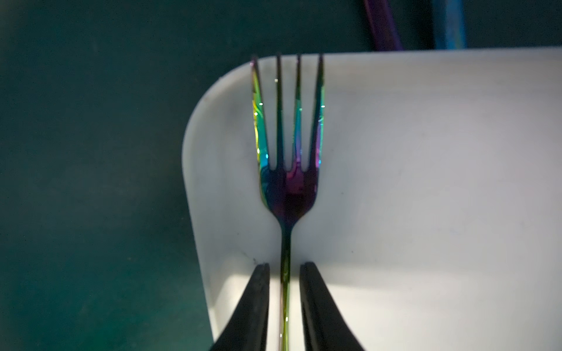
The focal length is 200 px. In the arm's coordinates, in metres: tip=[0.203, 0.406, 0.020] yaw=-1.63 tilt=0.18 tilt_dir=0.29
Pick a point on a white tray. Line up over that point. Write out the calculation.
White tray: at (426, 182)
Spot straight below the gripper: (280, 280)
Offset right in the picture: about 0.059 m
Offset up in the picture: about 0.050 m
Picture right, in the arm's axes = (cos(yaw), sin(yaw)) = (cos(-1.63), sin(-1.63)) = (-0.059, -0.998)
Picture up, in the arm's axes = (-sin(yaw), cos(yaw)) = (0.998, -0.059)
Move = offset right * picture right + offset up * picture up = 0.059 * (-0.059, -0.998) + 0.050 * (0.998, -0.059) = (0.046, -0.062) m
Target = tip + move = (0.203, 0.406) + (0.046, -0.062) = (0.249, 0.344) m
Distance to move = sqrt(0.046^2 + (-0.062)^2) = 0.077 m
Lined up to begin with (within 0.02 m)? 0.077 >= 0.02, so no
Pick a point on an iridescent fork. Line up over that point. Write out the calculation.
Iridescent fork: at (289, 182)
Spot straight below the gripper: (280, 280)
Offset right in the picture: about 0.003 m
Offset up in the picture: about 0.049 m
Picture right, in the arm's axes = (cos(yaw), sin(yaw)) = (cos(-1.63), sin(-1.63)) = (-0.059, -0.998)
Picture up, in the arm's axes = (-sin(yaw), cos(yaw)) = (0.998, -0.059)
Move = offset right * picture right + offset up * picture up = 0.003 * (-0.059, -0.998) + 0.049 * (0.998, -0.059) = (0.049, -0.006) m
Target = tip + move = (0.203, 0.406) + (0.049, -0.006) = (0.252, 0.400) m
Distance to move = sqrt(0.049^2 + (-0.006)^2) = 0.049 m
Lined up to begin with (within 0.02 m)? 0.049 >= 0.02, so no
